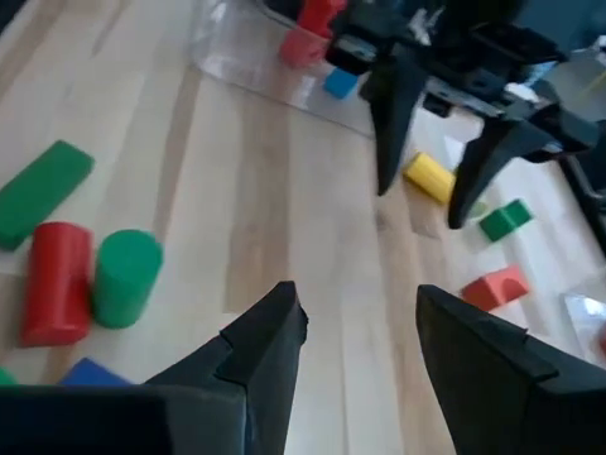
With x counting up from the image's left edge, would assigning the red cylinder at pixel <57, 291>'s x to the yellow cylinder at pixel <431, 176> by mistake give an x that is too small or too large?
too small
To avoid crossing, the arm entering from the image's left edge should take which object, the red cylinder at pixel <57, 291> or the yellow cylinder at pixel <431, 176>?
the red cylinder
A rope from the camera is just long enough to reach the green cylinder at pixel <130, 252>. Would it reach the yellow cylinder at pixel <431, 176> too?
no
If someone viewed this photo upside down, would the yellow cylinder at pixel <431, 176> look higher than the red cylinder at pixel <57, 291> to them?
no
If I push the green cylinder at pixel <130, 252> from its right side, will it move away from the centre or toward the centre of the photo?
away from the centre
